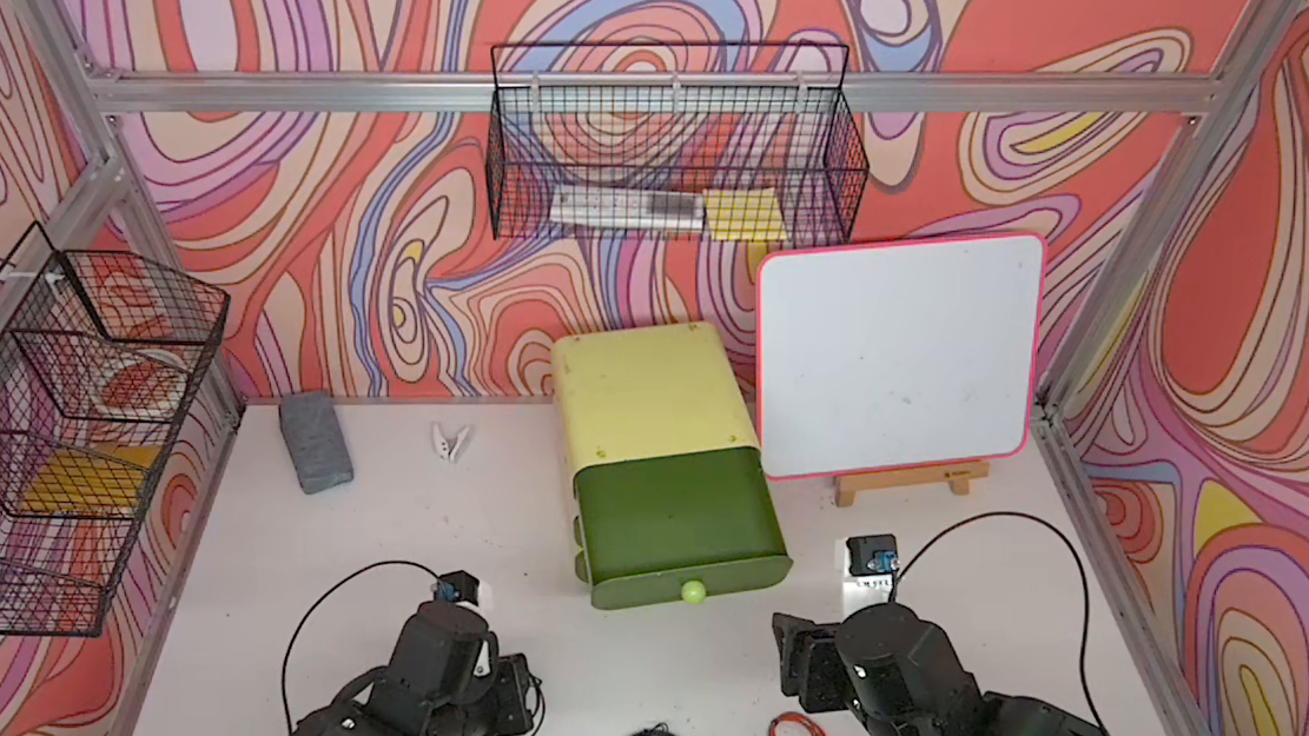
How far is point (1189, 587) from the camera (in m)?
0.993
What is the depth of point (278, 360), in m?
1.205
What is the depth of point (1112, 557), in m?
1.112
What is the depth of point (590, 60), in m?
0.911
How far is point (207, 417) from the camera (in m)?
1.215
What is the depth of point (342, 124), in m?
0.960
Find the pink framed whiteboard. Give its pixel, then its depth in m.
(872, 355), 1.022 m
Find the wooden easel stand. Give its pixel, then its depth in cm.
(959, 477), 109.0 cm
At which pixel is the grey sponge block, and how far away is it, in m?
(313, 428), 1.161 m
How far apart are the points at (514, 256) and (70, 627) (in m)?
0.646
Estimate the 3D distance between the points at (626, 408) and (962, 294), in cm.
43.3
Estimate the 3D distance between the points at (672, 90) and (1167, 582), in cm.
80.5
